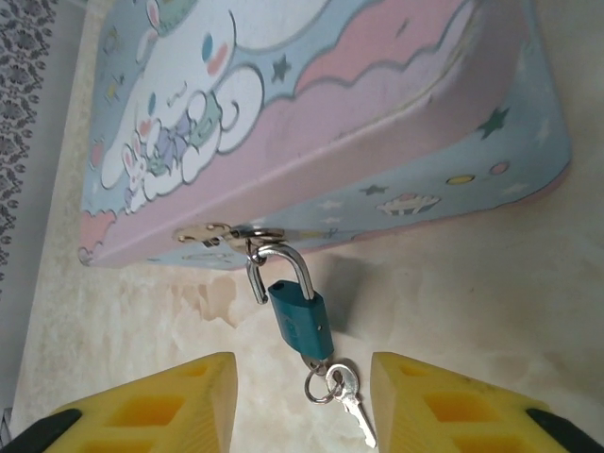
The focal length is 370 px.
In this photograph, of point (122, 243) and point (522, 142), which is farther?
point (122, 243)

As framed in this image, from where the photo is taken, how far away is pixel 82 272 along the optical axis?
410 millimetres

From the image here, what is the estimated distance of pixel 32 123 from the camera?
612mm

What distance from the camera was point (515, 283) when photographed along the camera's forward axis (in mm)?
106

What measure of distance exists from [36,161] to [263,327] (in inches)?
24.85

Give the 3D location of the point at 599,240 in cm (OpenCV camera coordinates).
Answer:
(7.6, 0.2, 9.4)

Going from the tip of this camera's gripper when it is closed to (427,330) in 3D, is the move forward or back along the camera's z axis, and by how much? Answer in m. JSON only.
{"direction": "forward", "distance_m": 0.029}

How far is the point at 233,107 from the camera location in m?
0.085

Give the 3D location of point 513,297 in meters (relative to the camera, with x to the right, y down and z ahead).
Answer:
(0.061, 0.019, 0.106)

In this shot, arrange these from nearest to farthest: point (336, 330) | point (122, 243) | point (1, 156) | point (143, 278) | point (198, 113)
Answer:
point (198, 113), point (122, 243), point (336, 330), point (143, 278), point (1, 156)

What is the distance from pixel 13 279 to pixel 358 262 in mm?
672

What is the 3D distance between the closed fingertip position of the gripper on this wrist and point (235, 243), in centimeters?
4.7

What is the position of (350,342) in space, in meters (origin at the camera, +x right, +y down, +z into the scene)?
(0.019, 0.043, 0.143)

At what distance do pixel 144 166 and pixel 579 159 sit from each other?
0.127 m

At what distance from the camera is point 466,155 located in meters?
0.074

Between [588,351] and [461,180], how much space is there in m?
0.055

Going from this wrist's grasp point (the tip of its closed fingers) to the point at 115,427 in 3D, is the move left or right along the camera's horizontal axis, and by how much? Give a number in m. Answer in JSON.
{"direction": "left", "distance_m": 0.031}

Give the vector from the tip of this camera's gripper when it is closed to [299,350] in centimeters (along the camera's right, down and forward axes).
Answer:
(-0.2, 0.9, 4.5)

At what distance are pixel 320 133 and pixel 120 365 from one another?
1.000 ft

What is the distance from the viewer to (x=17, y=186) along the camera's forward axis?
601 millimetres

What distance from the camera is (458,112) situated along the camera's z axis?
0.189 ft

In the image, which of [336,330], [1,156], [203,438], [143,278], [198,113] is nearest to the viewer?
[203,438]

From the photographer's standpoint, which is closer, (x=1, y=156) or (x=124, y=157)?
(x=124, y=157)

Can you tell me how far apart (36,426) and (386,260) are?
109mm

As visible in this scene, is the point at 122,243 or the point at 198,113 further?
the point at 122,243

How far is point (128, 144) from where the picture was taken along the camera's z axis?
0.132 meters

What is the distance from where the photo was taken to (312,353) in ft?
0.443
